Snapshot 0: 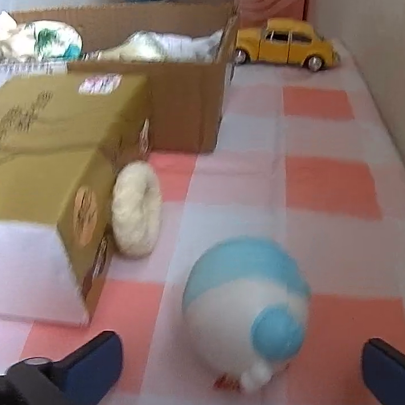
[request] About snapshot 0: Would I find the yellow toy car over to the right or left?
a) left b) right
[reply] b)
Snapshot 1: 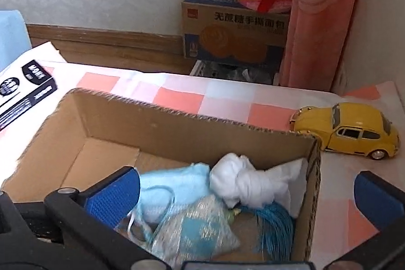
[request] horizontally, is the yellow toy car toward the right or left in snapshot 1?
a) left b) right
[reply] b)
